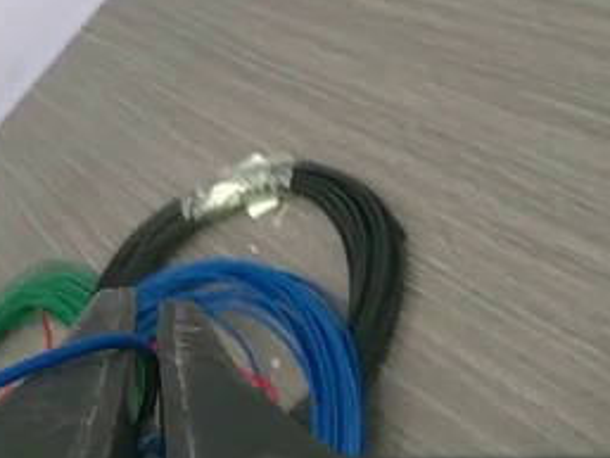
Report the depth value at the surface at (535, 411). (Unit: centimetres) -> 28.6
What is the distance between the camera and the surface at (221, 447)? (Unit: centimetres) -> 8.6
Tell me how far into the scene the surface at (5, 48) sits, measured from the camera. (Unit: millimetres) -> 596
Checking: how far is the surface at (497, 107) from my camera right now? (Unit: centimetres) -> 35.4
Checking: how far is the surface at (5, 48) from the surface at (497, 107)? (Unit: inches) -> 14.5
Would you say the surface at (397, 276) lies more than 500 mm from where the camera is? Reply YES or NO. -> NO.
